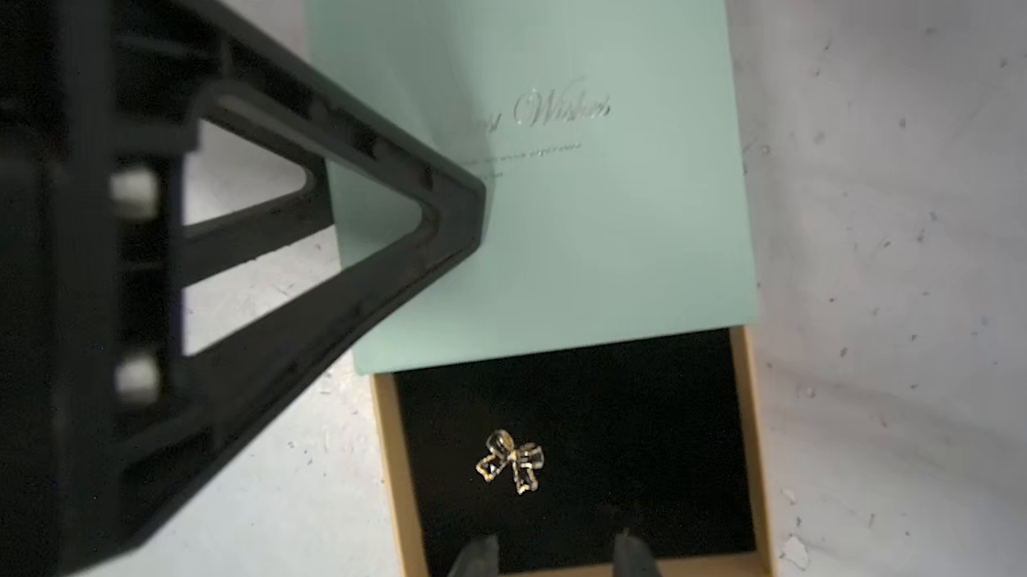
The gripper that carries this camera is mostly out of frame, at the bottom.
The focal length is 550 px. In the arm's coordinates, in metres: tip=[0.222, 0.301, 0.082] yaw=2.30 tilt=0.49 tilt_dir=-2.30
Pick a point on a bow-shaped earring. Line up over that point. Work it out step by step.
Bow-shaped earring: at (524, 456)
Going straight down, the gripper lands at: (575, 456)
Error right in the picture ≈ -0.014 m
Error up in the picture ≈ -0.001 m
Picture right, in the arm's axes = (cos(yaw), sin(yaw)) = (cos(2.30), sin(2.30)) = (-0.666, 0.746)
Picture up, in the arm's axes = (-sin(yaw), cos(yaw)) = (-0.746, -0.666)
Move = error right × picture right + error up × picture up = -0.014 × (-0.666, 0.746) + (-0.001) × (-0.746, -0.666) = (0.010, -0.010) m
Goal = tip + move = (0.222, 0.301) + (0.010, -0.010) = (0.232, 0.291) m
Distance to move = √(0.010² + (-0.010)²) = 0.014 m
Lined up before moving (within 0.02 m)? 0.014 < 0.02, so yes
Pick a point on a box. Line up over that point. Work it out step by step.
Box: at (639, 415)
Going straight down, the gripper lands at: (575, 456)
Error right in the picture ≈ 0.018 m
Error up in the picture ≈ 0.011 m
Picture right, in the arm's axes = (cos(yaw), sin(yaw)) = (cos(2.30), sin(2.30)) = (-0.666, 0.746)
Picture up, in the arm's axes = (-sin(yaw), cos(yaw)) = (-0.746, -0.666)
Move = error right × picture right + error up × picture up = 0.018 × (-0.666, 0.746) + 0.011 × (-0.746, -0.666) = (-0.020, 0.006) m
Goal = tip + move = (0.222, 0.301) + (-0.020, 0.006) = (0.202, 0.307) m
Distance to move = √((-0.020)² + 0.006²) = 0.021 m
Lined up before moving (within 0.02 m)? 0.021 ≥ 0.02, so no
